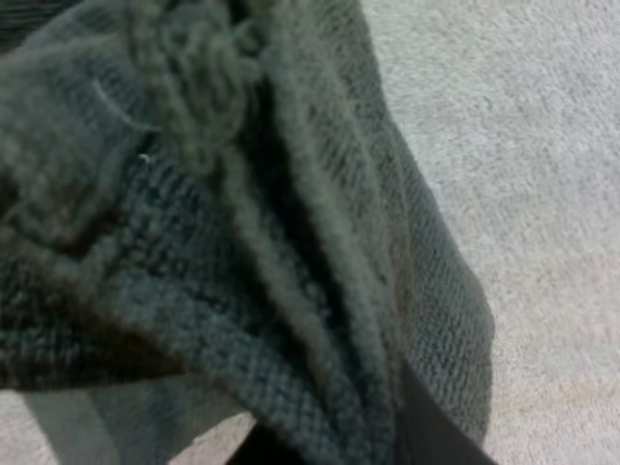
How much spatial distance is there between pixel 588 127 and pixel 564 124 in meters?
0.011

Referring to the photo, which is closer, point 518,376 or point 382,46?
point 382,46

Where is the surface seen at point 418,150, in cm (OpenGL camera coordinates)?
(3.8, 3.7, -23.5)

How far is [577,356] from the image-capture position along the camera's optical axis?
27.4cm

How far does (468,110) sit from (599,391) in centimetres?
15.0

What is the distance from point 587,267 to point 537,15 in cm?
11.0

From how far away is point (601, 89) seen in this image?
24.2cm

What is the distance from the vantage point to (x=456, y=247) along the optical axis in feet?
0.801

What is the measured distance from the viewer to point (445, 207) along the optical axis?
0.799 feet

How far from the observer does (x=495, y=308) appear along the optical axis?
0.852 ft

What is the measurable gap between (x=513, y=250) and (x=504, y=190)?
2.7cm

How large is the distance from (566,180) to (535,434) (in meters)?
0.121

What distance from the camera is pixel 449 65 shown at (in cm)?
22.8

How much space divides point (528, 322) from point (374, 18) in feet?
0.479

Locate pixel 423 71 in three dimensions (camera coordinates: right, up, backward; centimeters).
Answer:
(3.9, 6.6, -22.7)

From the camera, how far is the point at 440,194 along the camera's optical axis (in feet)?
0.792

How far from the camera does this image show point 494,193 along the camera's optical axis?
24.6 centimetres

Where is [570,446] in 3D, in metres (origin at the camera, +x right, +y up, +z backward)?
(0.119, -0.098, -0.286)

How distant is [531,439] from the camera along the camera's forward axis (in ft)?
0.921
